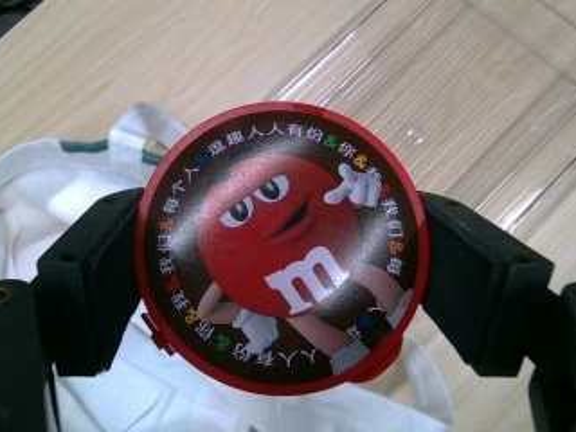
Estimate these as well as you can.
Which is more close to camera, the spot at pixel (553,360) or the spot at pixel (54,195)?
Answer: spot at pixel (553,360)
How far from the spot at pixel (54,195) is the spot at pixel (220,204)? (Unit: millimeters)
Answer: 242
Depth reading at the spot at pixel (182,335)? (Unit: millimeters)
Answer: 84
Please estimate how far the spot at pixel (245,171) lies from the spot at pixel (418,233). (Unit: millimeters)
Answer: 42
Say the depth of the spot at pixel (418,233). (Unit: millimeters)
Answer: 92
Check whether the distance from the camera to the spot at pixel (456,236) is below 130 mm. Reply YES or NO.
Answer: YES
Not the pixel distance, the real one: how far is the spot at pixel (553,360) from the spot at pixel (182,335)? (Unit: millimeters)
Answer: 70
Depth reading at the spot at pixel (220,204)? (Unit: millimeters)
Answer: 88
